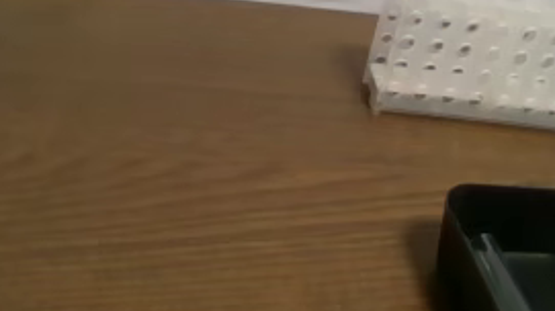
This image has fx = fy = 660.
[request] how far apart the spot at pixel x=283, y=166 and the spot at pixel x=515, y=181
(in millimeters) Format: JSON
[reply] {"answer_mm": 164}
[request] depth from camera for the spot at pixel x=183, y=7
(in millimeters) Format: JSON
[reply] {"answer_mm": 595}
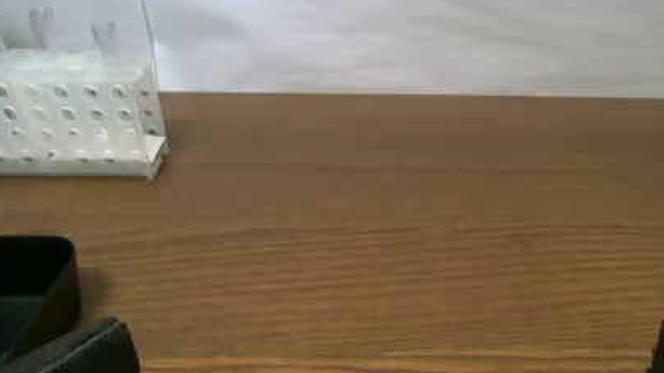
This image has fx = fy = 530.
[request] how far apart the spot at pixel x=65, y=264 and the spot at pixel x=46, y=139
(in millimeters) Format: JSON
[reply] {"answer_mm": 192}
[request] depth from camera for the spot at pixel x=355, y=70
(in millimeters) Format: JSON
[reply] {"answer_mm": 615}
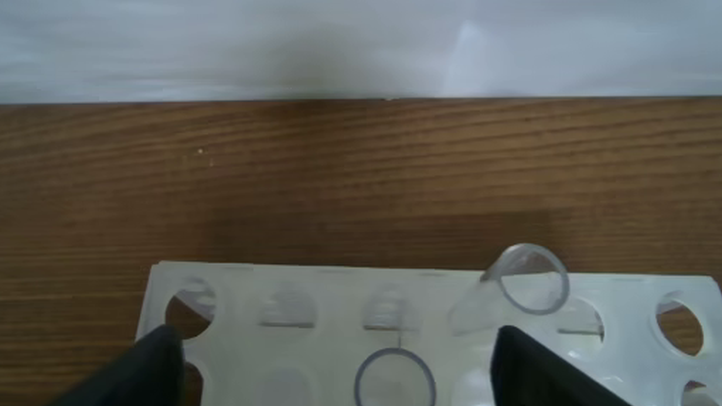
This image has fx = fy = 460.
[request] how far apart the spot at pixel x=57, y=72 and the spot at pixel x=623, y=128
(in millimeters) Format: JSON
[reply] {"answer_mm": 350}
[request] depth from camera for the spot at pixel x=122, y=51
(in millimeters) Format: JSON
[reply] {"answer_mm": 251}
